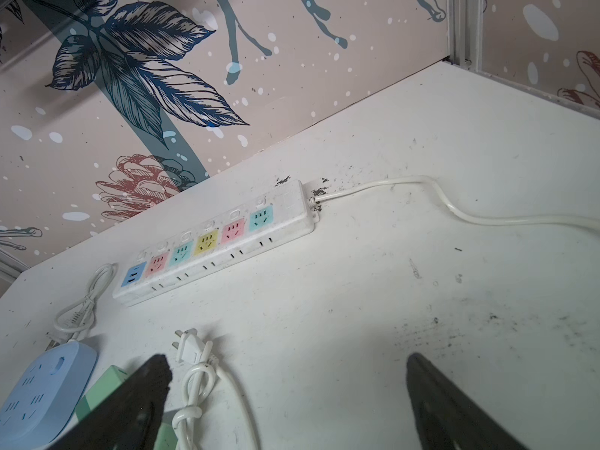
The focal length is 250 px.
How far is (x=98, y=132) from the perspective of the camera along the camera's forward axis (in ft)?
1.68

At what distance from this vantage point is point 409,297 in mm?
220

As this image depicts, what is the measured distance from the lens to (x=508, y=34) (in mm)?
401

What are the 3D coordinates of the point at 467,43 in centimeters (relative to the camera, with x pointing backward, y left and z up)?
(-47.4, -30.4, 31.2)

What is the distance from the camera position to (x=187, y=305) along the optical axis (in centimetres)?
31.9

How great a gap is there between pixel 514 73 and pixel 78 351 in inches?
28.69

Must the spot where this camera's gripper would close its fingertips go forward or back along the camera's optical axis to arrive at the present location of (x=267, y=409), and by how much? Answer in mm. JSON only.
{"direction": "forward", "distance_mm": 110}

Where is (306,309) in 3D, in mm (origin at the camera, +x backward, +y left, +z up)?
(-250, -6, -77)

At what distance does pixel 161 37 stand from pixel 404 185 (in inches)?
18.85

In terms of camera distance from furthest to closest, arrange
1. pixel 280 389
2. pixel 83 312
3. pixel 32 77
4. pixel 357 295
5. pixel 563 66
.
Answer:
1. pixel 32 77
2. pixel 83 312
3. pixel 563 66
4. pixel 357 295
5. pixel 280 389

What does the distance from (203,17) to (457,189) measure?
0.48 metres

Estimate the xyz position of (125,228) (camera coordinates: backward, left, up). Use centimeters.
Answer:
(-55.9, 40.2, -0.7)

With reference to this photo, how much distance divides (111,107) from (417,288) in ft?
2.02

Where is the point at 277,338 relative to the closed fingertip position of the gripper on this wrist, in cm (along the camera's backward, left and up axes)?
(-14.7, 1.6, -5.2)

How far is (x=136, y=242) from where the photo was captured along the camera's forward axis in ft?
1.62

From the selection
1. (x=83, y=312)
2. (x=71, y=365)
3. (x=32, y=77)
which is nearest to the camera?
(x=71, y=365)

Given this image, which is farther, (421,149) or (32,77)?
(32,77)

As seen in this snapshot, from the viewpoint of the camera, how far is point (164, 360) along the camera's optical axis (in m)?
0.09

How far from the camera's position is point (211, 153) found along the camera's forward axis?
568 mm

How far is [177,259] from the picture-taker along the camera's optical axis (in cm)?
34.0

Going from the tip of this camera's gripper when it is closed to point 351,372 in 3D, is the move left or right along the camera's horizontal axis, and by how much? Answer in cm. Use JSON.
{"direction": "right", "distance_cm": 4.6}

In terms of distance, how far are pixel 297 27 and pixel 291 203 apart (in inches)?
13.18

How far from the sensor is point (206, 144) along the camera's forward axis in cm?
55.6

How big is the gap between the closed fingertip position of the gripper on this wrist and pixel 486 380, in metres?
0.15

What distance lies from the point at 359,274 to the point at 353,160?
0.613 ft

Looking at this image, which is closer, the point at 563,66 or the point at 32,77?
the point at 563,66

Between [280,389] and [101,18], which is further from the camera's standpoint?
[101,18]
